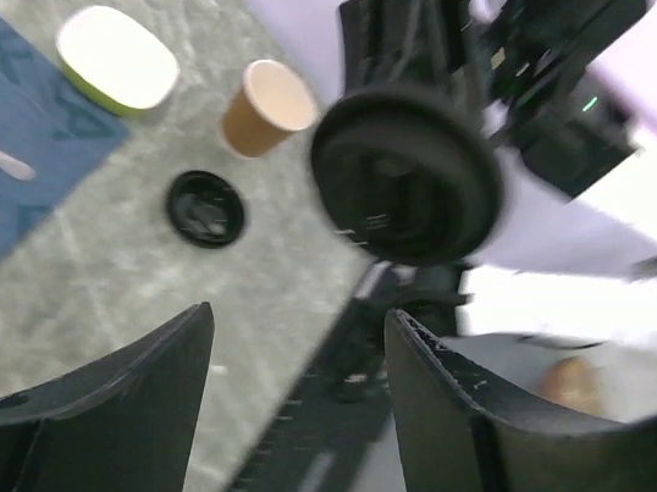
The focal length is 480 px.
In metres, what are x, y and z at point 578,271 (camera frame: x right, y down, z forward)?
(0.402, 0.041, 0.775)

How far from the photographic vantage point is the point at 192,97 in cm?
56.6

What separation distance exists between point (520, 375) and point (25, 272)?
0.734 metres

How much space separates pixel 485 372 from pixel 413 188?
0.364ft

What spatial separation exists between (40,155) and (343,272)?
1.186ft

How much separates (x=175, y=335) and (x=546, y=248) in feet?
2.520

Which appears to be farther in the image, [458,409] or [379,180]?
[379,180]

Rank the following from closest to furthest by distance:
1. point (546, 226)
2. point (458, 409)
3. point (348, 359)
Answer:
point (458, 409)
point (348, 359)
point (546, 226)

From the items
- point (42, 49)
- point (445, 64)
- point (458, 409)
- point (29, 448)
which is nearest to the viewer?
point (29, 448)

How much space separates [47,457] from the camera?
0.059 m

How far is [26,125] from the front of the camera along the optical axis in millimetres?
423

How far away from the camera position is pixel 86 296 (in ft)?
1.329

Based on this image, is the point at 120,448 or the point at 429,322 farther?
the point at 429,322

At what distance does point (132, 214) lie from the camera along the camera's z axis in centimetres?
46.2

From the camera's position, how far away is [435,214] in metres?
0.197

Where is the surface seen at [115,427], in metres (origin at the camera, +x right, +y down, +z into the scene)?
(-0.036, 0.031, 0.079)

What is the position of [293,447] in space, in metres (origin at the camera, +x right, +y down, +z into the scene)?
(-0.035, 0.205, 0.478)

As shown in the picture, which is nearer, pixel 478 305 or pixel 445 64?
pixel 445 64

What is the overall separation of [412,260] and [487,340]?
0.615 metres

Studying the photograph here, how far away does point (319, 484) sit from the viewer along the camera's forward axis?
0.479 metres

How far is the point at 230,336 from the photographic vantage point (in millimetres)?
481

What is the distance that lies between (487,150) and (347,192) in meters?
0.061

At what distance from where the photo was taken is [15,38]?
447mm
